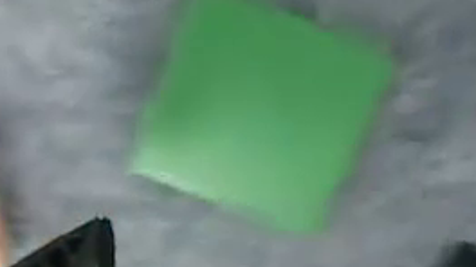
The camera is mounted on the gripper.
Distance of the green square from the lens? [millimeters] Leave out the unit. 139
Measure the width of the green square from the image. [millimeters] Leave out the unit. 36
